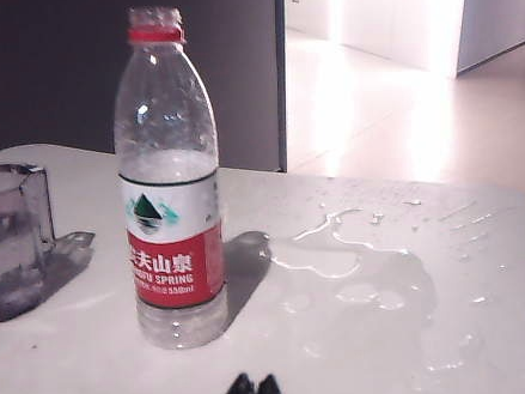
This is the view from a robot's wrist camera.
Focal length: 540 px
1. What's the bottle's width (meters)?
0.058
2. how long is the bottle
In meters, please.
0.227
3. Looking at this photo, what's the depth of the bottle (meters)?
0.328
